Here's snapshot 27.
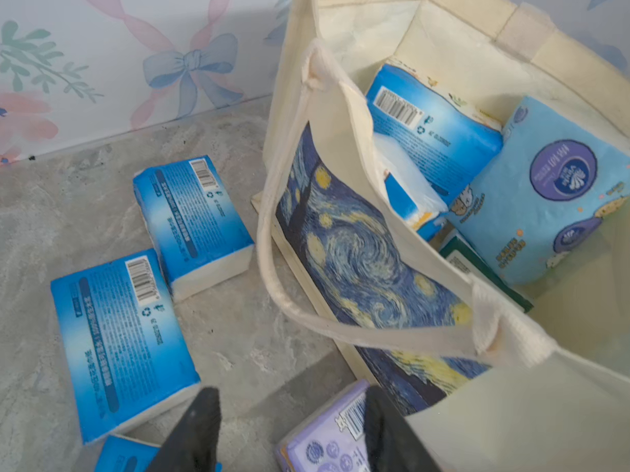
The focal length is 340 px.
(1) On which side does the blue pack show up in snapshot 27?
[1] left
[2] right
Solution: [1] left
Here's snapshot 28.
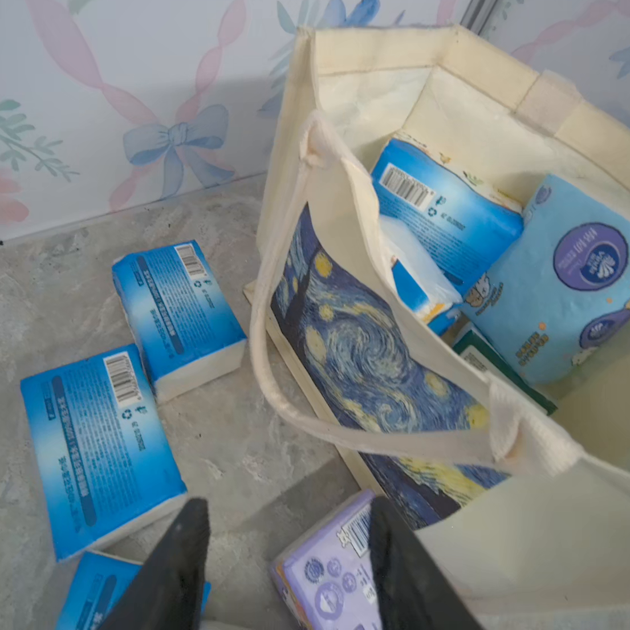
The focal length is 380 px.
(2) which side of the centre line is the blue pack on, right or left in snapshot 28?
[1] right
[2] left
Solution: [2] left
